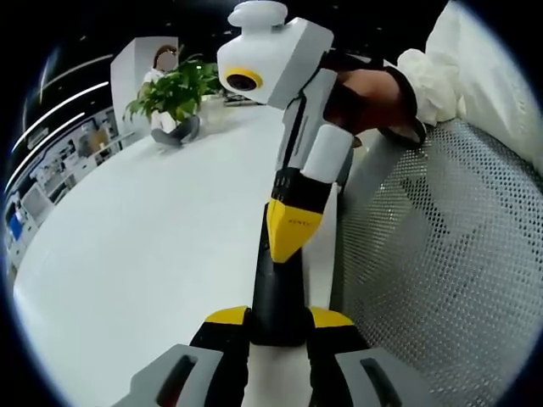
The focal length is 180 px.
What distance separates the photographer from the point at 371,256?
0.144m

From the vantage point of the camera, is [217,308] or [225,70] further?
[217,308]

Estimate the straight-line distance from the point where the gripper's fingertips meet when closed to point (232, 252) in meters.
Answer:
0.067

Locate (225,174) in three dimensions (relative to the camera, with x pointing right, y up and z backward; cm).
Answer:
(-9.6, 7.5, -29.7)

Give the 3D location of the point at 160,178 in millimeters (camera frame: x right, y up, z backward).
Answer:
(-248, 80, -305)

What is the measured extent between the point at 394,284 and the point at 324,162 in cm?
10.6

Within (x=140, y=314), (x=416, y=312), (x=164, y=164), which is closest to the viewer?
(x=416, y=312)

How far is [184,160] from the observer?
0.365 metres

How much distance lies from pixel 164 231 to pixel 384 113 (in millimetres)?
258

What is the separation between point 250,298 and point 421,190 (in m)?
0.169

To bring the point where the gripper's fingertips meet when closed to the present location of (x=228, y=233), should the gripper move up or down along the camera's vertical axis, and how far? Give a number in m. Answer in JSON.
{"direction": "up", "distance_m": 0.032}

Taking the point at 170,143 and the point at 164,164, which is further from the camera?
the point at 170,143

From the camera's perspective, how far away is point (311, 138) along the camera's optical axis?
80 mm

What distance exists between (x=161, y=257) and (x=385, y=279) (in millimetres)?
219

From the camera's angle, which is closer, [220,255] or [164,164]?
[220,255]

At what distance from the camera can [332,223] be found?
19.4 centimetres

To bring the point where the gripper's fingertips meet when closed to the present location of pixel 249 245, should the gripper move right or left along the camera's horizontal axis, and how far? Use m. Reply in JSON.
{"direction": "left", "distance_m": 0.028}

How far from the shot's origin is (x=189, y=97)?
43.4 cm

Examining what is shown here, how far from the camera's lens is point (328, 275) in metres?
0.147

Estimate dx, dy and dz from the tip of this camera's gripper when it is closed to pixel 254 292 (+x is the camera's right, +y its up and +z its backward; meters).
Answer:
(-0.017, -0.007, -0.002)

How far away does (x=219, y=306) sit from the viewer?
127 millimetres

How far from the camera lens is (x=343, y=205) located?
21.1 centimetres

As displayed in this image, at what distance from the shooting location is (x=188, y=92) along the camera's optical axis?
0.423 meters

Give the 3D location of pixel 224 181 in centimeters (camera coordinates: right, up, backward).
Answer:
(-9.0, 5.7, -27.6)

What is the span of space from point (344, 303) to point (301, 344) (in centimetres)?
5.6

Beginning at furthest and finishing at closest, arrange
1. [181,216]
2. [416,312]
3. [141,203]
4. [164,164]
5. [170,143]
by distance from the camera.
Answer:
[170,143] → [164,164] → [141,203] → [181,216] → [416,312]
